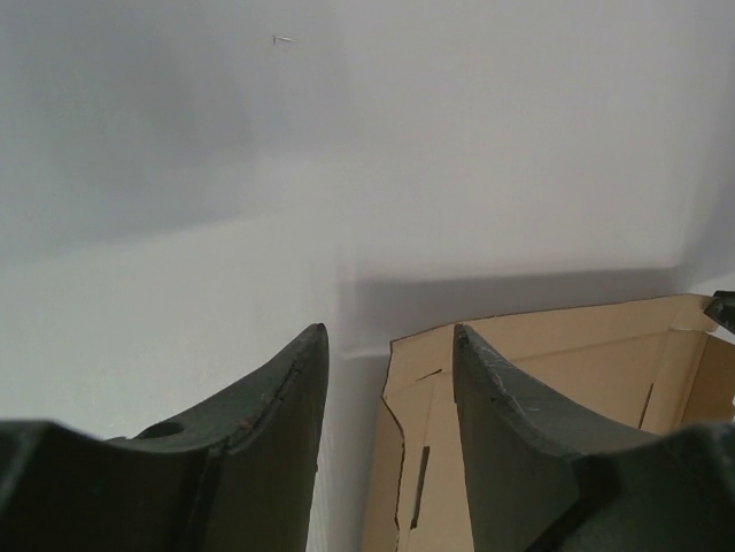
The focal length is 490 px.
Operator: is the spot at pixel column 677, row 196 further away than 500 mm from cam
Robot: no
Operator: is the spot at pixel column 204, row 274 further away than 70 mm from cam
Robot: yes
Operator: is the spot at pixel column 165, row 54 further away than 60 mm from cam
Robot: yes
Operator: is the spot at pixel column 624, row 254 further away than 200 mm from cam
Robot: yes
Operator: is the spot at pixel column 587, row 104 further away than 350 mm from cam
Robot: no
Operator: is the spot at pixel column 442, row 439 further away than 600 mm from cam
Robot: no
